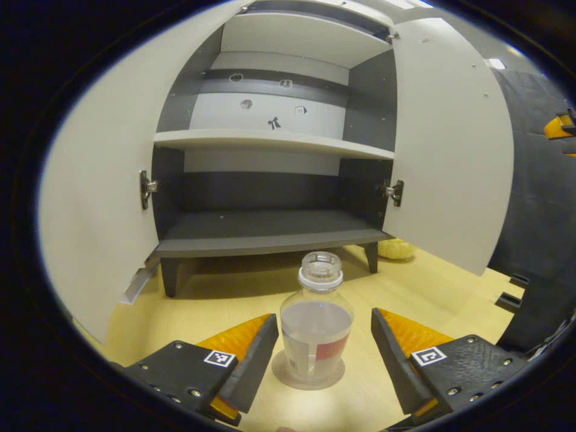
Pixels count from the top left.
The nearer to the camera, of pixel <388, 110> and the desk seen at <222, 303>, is the desk seen at <222, 303>.
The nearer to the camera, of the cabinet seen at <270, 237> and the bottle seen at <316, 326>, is the bottle.
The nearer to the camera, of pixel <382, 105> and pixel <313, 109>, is pixel <382, 105>.
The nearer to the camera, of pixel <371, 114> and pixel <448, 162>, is pixel <448, 162>.
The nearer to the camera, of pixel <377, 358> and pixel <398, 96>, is pixel <377, 358>.
